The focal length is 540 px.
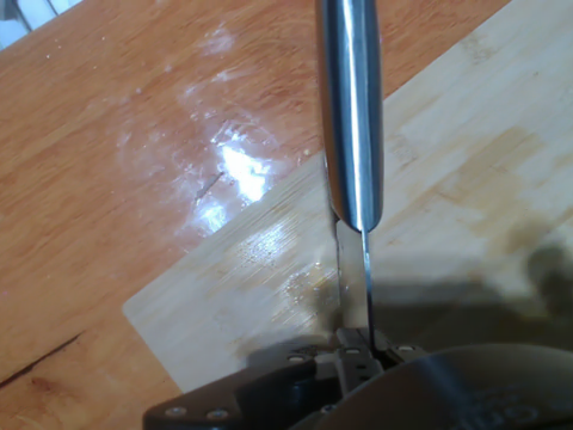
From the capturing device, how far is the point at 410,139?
0.972 ft

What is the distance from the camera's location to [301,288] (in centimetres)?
29.6

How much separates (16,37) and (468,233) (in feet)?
0.932

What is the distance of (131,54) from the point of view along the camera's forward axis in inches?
12.39

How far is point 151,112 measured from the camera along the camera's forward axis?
1.031ft

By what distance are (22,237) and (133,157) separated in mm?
80

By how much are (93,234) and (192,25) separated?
0.135 meters

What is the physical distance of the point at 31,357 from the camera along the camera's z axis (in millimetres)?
311

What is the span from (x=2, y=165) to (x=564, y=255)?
320 millimetres

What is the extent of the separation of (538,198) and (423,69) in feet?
0.305

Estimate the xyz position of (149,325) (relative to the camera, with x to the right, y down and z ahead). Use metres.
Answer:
(-0.075, 0.061, 0.295)

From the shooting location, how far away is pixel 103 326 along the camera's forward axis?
31.2 centimetres

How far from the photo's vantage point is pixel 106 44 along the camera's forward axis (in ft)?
1.033

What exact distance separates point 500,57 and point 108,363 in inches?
10.96

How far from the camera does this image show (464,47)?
29.7 centimetres

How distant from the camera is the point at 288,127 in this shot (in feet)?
1.030

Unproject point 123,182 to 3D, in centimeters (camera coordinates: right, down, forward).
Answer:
(-9.6, -1.9, 31.4)

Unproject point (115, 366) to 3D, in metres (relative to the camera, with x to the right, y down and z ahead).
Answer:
(-0.100, 0.088, 0.311)
